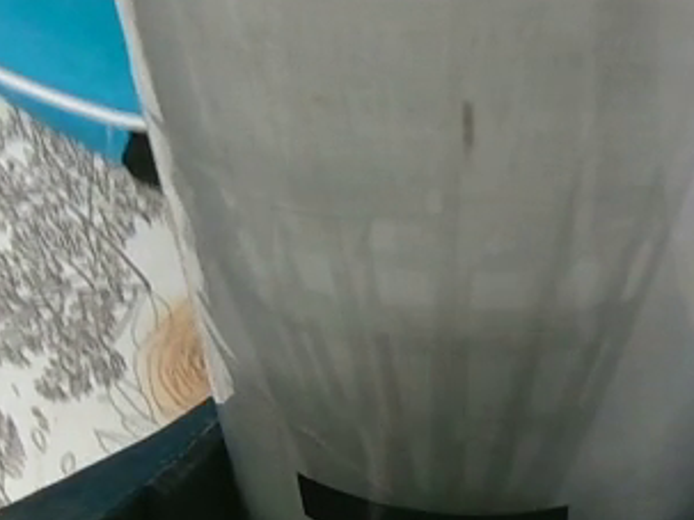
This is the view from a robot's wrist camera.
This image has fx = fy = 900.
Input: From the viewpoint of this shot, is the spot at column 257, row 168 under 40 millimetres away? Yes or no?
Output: no
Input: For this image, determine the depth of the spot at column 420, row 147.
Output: 65 millimetres
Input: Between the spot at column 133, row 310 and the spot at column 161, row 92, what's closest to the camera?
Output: the spot at column 161, row 92
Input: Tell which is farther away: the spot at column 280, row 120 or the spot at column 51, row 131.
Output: the spot at column 51, row 131
